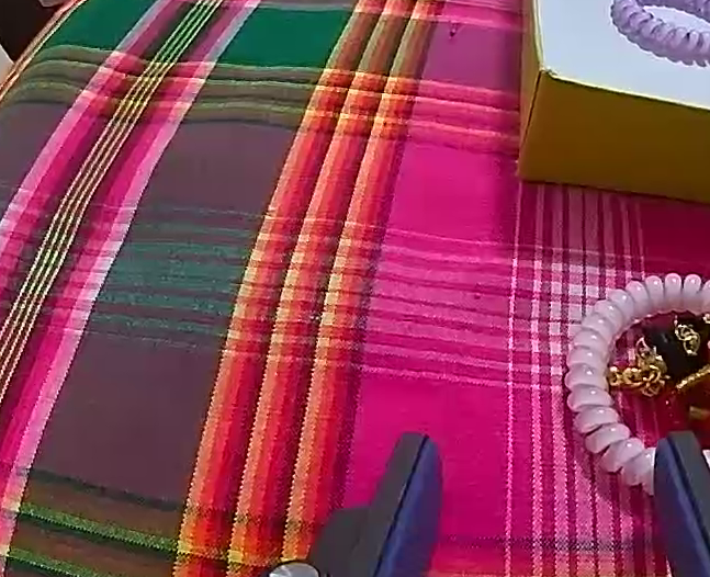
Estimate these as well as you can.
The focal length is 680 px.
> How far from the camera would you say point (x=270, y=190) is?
17.5cm
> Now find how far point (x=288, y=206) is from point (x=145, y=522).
8.5cm
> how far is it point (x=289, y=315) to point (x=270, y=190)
3.9cm
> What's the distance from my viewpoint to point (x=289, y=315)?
15.3cm
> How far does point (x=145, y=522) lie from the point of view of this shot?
12.5cm
